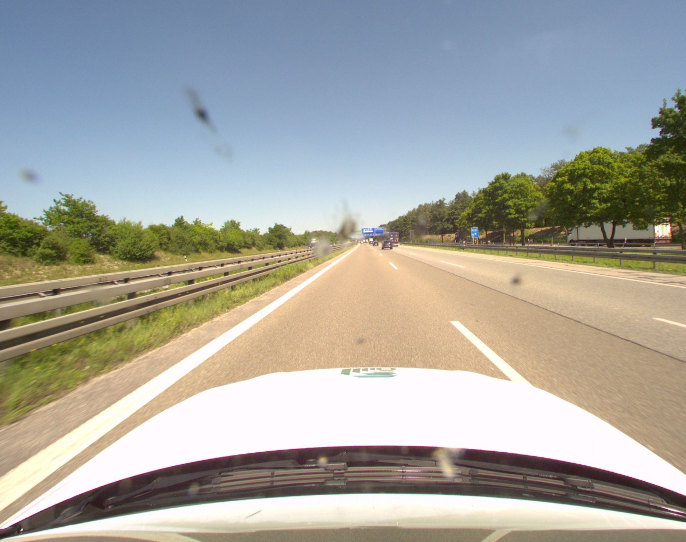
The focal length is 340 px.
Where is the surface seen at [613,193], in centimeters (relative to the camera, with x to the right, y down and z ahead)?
(2501, -697, 2926)

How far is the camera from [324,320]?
21.8 ft

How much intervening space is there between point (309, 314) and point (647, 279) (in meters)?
11.8

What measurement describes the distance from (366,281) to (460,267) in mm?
7310

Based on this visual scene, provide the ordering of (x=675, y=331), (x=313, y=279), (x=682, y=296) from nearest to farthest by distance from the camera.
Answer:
(x=675, y=331) < (x=682, y=296) < (x=313, y=279)

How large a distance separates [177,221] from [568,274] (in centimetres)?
6352

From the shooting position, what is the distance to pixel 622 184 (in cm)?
2940

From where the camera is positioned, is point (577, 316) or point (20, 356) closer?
point (20, 356)

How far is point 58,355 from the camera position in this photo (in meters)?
4.22

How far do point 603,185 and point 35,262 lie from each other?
54.1m

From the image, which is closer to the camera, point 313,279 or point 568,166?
point 313,279

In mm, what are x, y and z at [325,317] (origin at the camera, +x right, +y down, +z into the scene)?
(-314, 882, 6826)

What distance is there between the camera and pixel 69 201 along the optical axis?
41303 mm

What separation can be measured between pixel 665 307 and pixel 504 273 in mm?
7371

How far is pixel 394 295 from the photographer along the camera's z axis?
9.21 metres

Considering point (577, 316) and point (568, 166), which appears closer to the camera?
point (577, 316)

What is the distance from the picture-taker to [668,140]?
2403 centimetres

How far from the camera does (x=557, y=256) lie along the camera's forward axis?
22.3 m

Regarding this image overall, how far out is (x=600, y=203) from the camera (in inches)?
1181

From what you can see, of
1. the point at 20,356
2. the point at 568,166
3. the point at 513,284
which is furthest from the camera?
the point at 568,166

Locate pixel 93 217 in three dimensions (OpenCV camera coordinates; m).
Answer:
(-29.62, -6.51, 42.22)

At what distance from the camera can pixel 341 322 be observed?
6.36 m

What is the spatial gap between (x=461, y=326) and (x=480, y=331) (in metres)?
0.32
